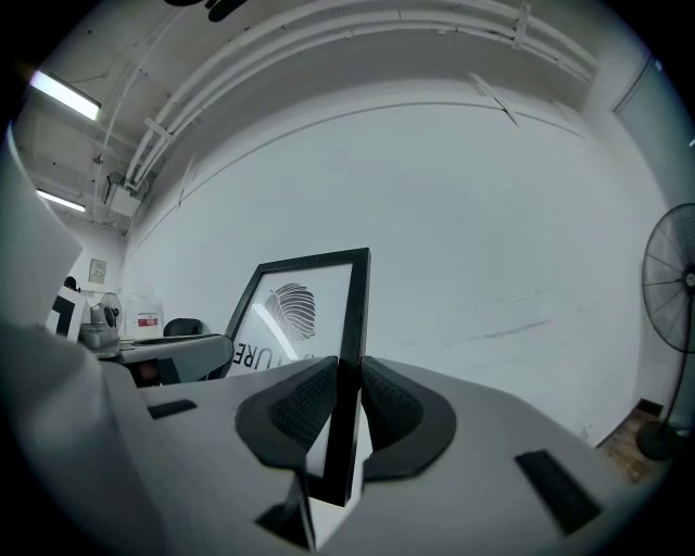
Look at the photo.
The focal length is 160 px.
d_depth(pixel 303,149, pixel 441,371)	26.7 cm
pixel 442,223 distance from viewpoint	49.7 cm
dist pixel 303,149 to pixel 442,223	75.1 cm
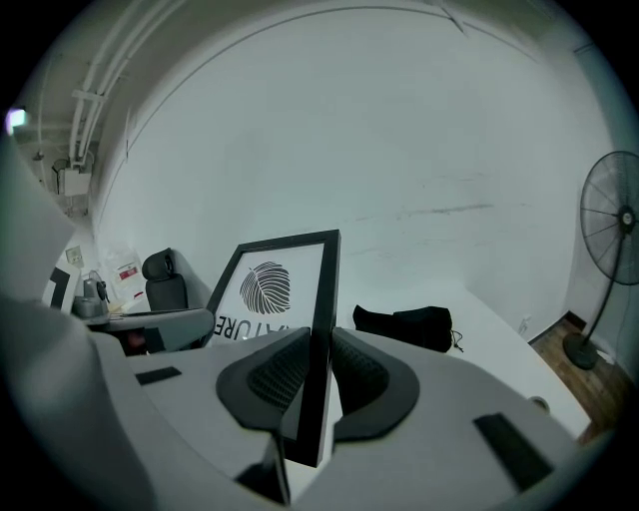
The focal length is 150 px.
d_depth(the pouch at pixel 405,326, pixel 277,260)	19.3 cm
pixel 380,125 distance from viewpoint	38.6 cm
dist the pouch at pixel 405,326 to pixel 316,206	45.8 cm
